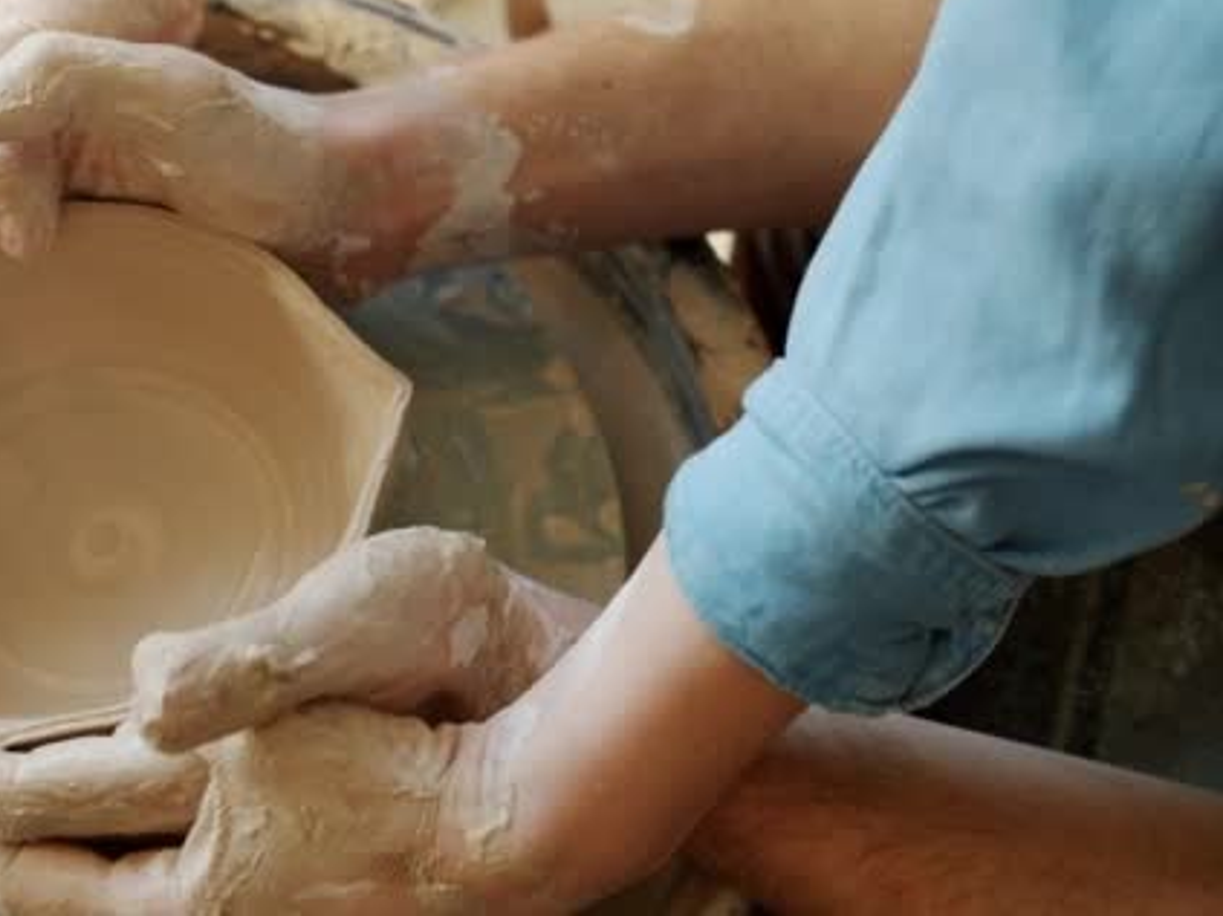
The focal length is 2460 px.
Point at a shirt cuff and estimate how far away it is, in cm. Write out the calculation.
Position in the image: (828, 562)
Opposite edges: (698, 455), (961, 677)
Apparent size = √((961 - 698)² + (677 - 455)²) = 344 px
True size ≈ 9.6 cm
Distance from the camera = focal length × true size / apparent size = 2460 × 9.6 / 344 = 68.7 cm
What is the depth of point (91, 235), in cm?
90.3
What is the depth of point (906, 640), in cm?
69.3
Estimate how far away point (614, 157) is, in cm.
92.9
